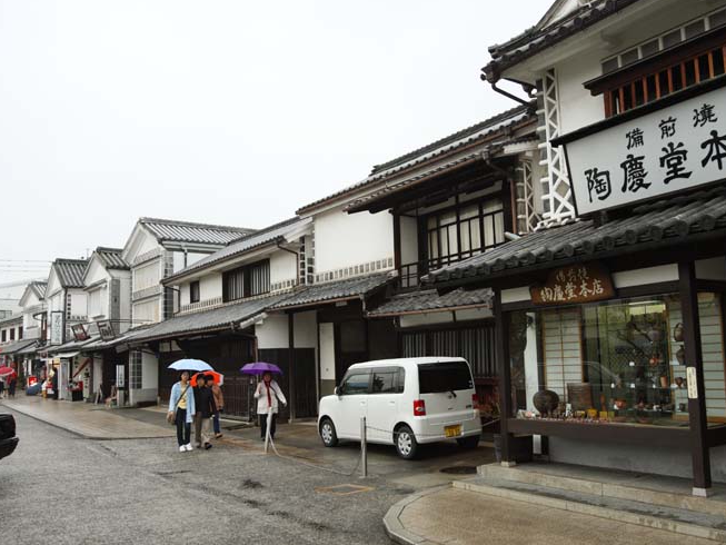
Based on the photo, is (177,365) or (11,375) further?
(11,375)

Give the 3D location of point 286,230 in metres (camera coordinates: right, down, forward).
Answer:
(-2.87, -1.56, 23.01)

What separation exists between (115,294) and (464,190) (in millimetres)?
24979

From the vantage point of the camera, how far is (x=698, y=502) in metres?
6.39

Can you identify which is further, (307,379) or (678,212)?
(307,379)

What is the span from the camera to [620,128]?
25.6ft

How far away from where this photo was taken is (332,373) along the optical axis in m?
18.8

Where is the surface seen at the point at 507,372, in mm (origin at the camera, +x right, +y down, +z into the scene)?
(2238, 1541, 9028)

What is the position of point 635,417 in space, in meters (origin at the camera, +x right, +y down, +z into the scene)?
(3.80, 2.02, 8.00)

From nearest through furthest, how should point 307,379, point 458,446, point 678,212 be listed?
1. point 678,212
2. point 458,446
3. point 307,379

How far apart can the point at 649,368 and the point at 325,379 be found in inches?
489

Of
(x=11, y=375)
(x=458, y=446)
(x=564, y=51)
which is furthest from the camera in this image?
(x=11, y=375)

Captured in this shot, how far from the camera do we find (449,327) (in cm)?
1487

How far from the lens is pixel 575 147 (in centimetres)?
843

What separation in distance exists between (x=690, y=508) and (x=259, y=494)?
6161 millimetres

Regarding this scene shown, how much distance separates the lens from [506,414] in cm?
900

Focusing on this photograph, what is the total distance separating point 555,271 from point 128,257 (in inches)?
1186

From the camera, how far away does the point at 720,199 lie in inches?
265

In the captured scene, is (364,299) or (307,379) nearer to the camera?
(364,299)

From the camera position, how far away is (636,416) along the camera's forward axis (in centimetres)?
801

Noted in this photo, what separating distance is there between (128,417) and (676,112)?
71.7ft

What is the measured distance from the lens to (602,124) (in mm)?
7925

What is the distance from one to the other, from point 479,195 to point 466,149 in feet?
3.82
